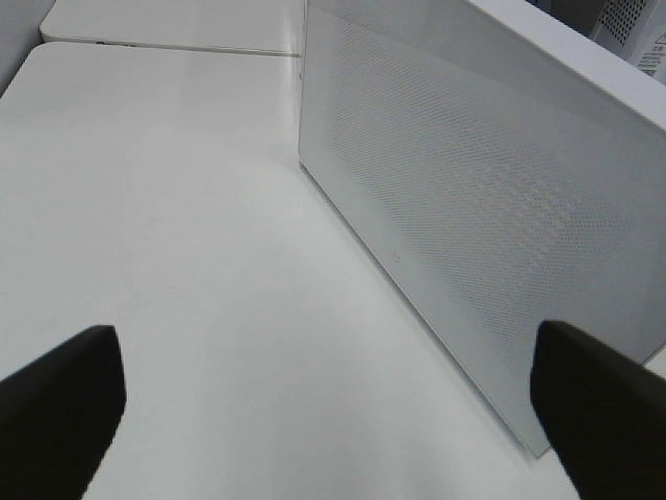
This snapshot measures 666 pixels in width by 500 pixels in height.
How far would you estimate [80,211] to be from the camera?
47.6cm

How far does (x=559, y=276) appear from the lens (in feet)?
0.90

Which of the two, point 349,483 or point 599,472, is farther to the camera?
point 349,483

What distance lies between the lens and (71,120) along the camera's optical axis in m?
0.56

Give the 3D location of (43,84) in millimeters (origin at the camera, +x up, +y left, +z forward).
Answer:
(166, 335, 604)

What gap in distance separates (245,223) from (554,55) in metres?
0.32

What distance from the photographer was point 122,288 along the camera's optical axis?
424mm

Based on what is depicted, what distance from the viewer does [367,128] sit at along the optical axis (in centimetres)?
39.4

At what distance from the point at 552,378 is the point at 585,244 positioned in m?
0.16

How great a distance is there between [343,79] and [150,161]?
9.31 inches

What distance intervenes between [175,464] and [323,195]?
0.898ft

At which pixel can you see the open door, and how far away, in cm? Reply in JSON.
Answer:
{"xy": [489, 199], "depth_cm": 30.3}

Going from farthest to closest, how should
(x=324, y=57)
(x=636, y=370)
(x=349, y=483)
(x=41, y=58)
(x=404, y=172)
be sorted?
(x=41, y=58) > (x=324, y=57) > (x=404, y=172) > (x=349, y=483) > (x=636, y=370)

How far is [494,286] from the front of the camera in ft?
1.07

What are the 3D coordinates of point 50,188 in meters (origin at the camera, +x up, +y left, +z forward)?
(0.037, 0.267, 0.494)

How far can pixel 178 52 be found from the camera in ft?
2.20

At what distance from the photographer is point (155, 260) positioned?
44.5cm

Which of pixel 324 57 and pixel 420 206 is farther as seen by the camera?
pixel 324 57
